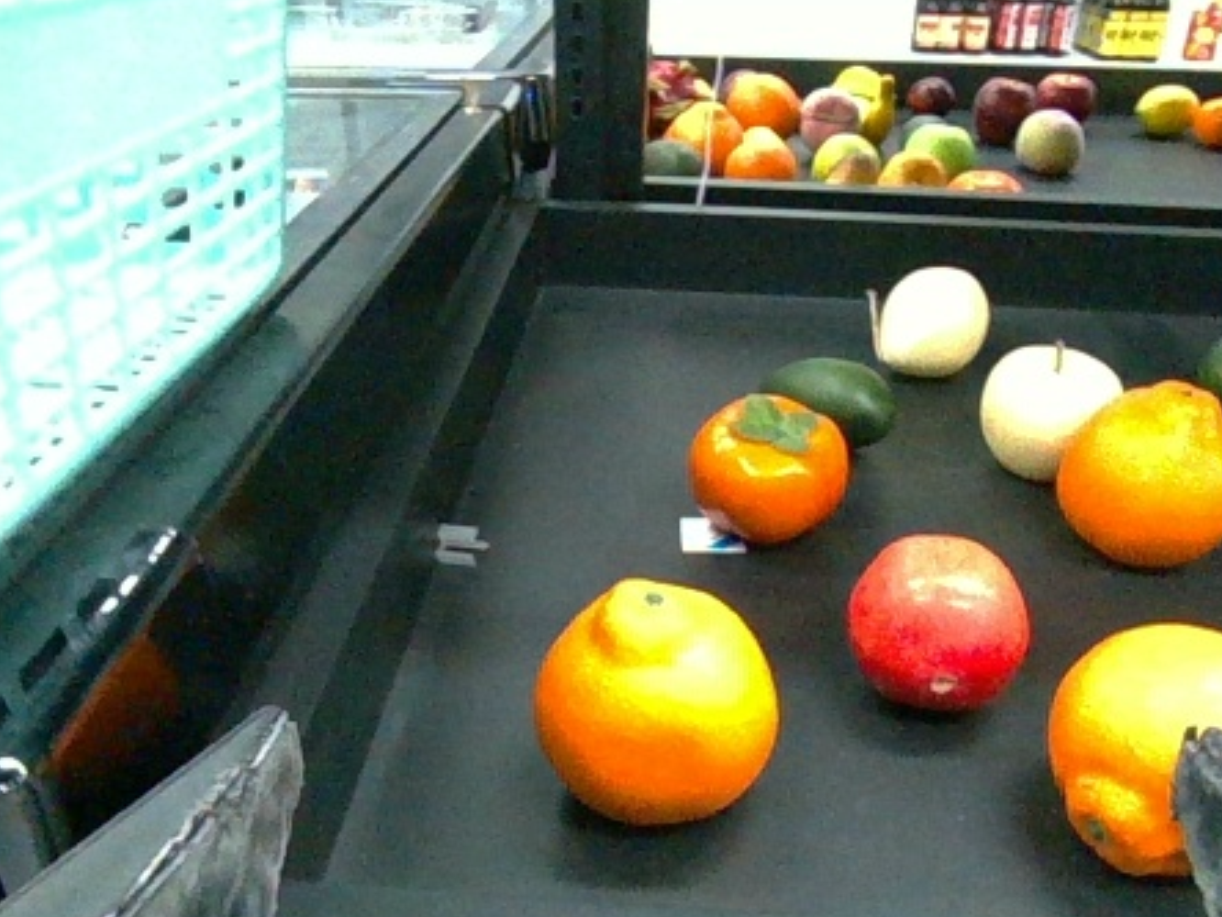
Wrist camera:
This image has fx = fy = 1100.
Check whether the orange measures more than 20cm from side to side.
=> No.
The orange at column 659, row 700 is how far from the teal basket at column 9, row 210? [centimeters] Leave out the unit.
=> 25
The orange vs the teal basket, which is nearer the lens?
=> teal basket
